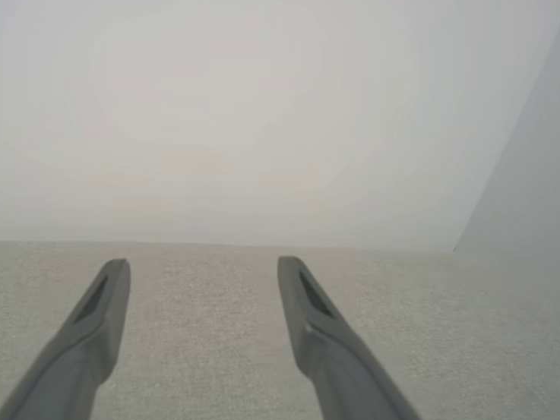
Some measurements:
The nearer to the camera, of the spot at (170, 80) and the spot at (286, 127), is the spot at (170, 80).
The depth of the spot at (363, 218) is 72.9 centimeters.
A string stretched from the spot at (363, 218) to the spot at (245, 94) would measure 32.3 centimeters.
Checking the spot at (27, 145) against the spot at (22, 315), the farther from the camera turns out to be the spot at (27, 145).
